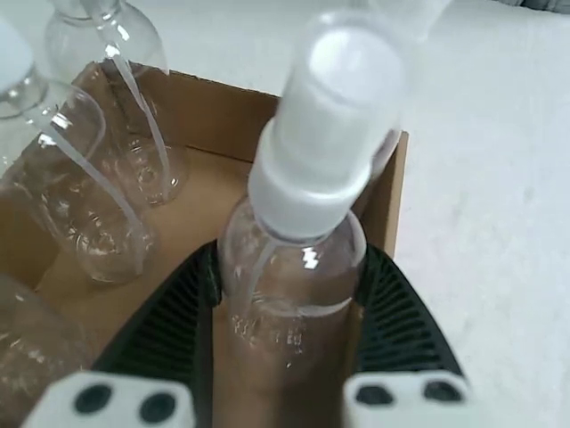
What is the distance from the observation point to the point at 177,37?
285 millimetres

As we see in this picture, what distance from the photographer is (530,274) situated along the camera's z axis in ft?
0.682

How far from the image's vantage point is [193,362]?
0.292ft

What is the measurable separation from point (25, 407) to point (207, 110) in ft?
0.495

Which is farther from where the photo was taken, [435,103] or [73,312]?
[435,103]

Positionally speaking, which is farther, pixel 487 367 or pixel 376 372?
pixel 487 367

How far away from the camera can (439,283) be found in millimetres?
201

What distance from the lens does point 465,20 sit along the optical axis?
1.033 ft

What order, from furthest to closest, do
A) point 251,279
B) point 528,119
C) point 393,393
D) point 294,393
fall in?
point 528,119
point 294,393
point 251,279
point 393,393

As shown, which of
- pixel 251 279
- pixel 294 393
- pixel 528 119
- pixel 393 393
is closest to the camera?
pixel 393 393

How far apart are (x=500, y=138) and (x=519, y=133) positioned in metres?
0.015

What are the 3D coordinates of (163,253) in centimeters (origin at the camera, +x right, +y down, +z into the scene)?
(-6.5, 1.9, 19.8)

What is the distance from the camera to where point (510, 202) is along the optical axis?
23.0 centimetres

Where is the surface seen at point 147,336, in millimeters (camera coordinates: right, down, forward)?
(-34, 28, 92)

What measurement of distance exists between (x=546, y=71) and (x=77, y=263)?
1.073ft

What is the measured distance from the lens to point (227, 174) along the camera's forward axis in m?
0.227

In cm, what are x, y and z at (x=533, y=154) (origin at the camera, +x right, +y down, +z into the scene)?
(14.7, -3.7, 24.9)

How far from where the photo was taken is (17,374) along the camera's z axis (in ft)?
0.539

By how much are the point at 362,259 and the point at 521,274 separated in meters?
0.126

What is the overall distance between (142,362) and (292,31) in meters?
0.269

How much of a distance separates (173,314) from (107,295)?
4.01 inches

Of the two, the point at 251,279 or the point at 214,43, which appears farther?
the point at 214,43

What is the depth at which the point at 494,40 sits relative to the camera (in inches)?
11.99
